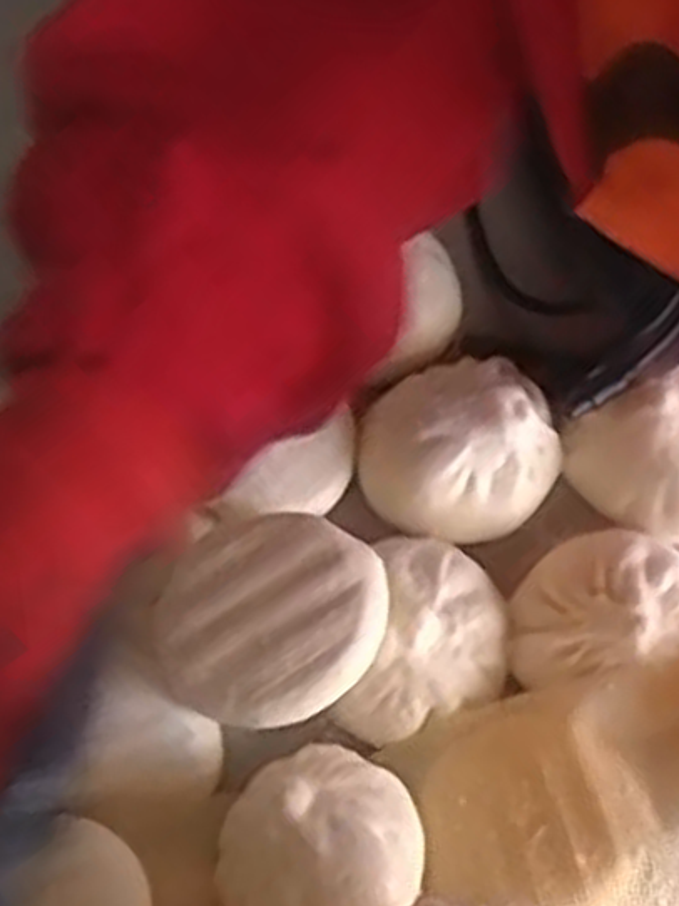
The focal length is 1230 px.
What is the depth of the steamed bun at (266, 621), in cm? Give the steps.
Endpoints: (144, 621), (388, 621)
Real size ≈ 8.7 cm
Size in pixels = 388 - 144 = 244 px
Depth = focal length · real size / size in pixels = 1230 · 8.7 / 244 = 43.9 cm
